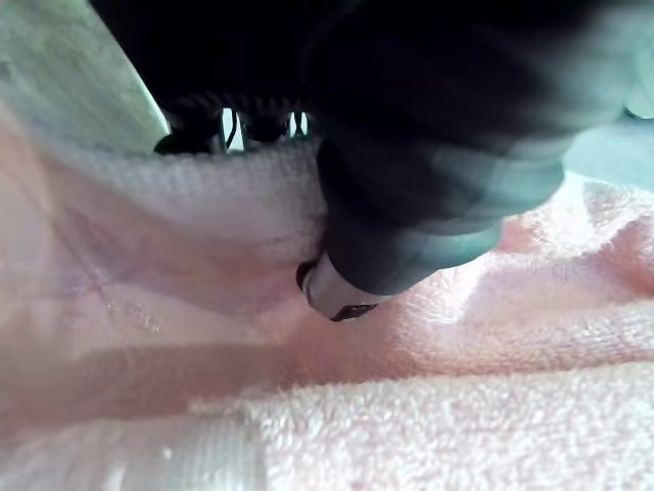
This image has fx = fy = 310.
Pixel 117,278 has a depth from the camera of 5.4 in.
Between pixel 281,172 and pixel 104,304, the one lying at greater depth is pixel 104,304.
The z-distance from the camera to pixel 151,449 is 4.3 in.
Taking depth into account, pixel 80,435 and pixel 151,449 are 1.2 in apart.
The range from the camera to pixel 26,385 is 4.7 in.
In this image, the depth of pixel 80,435 is roughly 4.5 in.
Pixel 39,347 has a depth from the camera of 5.0 in.
